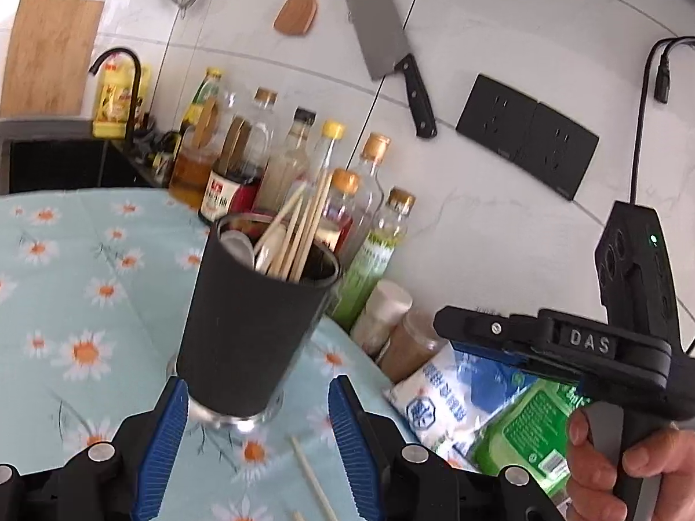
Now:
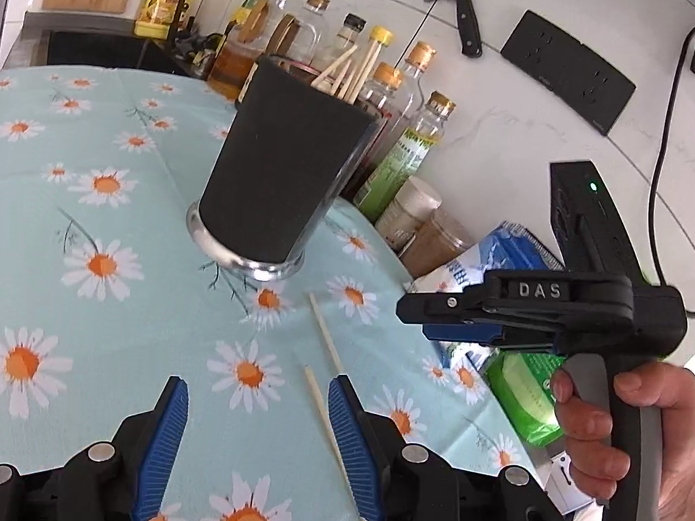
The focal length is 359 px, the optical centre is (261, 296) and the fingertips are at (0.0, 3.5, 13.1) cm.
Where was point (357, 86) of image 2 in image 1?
[314, 223]
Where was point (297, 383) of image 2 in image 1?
out of view
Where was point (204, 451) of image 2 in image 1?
out of view
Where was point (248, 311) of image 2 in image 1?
[236, 469]
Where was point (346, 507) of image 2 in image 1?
out of view
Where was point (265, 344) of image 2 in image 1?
[256, 498]
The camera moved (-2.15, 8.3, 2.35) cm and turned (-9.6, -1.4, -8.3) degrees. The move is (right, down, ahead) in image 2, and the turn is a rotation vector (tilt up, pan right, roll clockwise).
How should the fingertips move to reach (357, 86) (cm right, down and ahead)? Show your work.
Same point in image 1: (314, 223)
Lens distortion: too large to triangulate
Estimated depth ≈ 26.5 cm
Right of the camera ≈ 8.4 cm
Down from the camera ≈ -18.2 cm
From the fingertips = (right, down, depth) − fingertips = (8.4, -18.2, 26.5) − (0.0, 3.5, 13.1) = (8.4, -21.7, 13.4) cm
Between the fingers? no
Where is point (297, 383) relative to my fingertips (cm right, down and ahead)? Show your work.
Same point in image 1: out of view, so can't triangulate
Estimated depth ≈ 25.3 cm
Right of the camera ≈ 2.6 cm
Down from the camera ≈ 6.3 cm
From the fingertips = (right, down, depth) − fingertips = (2.6, 6.3, 25.3) − (0.0, 3.5, 13.1) = (2.6, 2.8, 12.2) cm
Between the fingers? no
